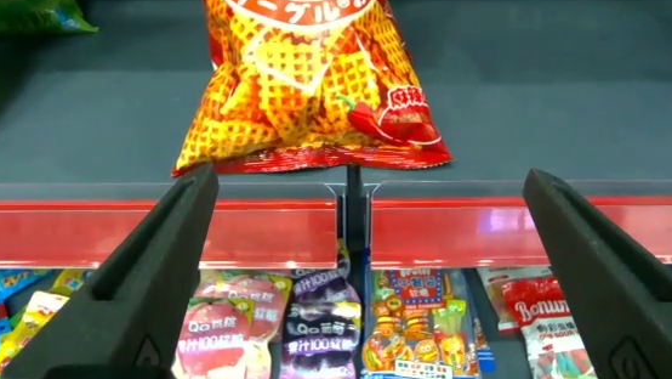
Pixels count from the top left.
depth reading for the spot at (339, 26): 19.6 centimetres
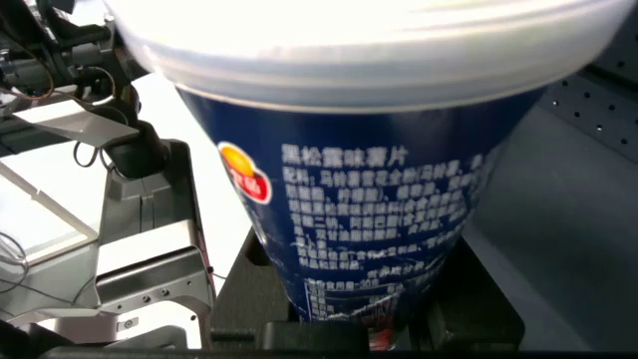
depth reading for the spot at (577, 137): 33.2 centimetres
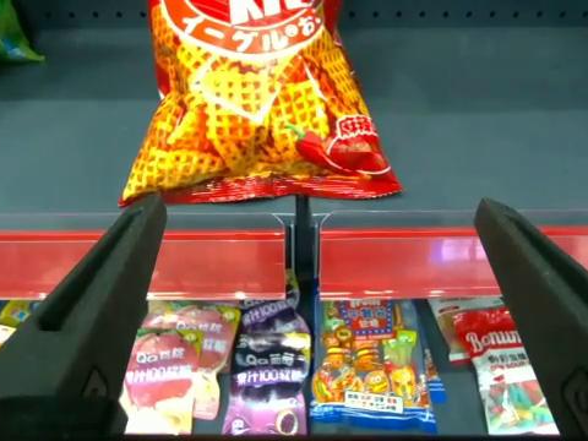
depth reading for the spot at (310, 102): 20.0 centimetres
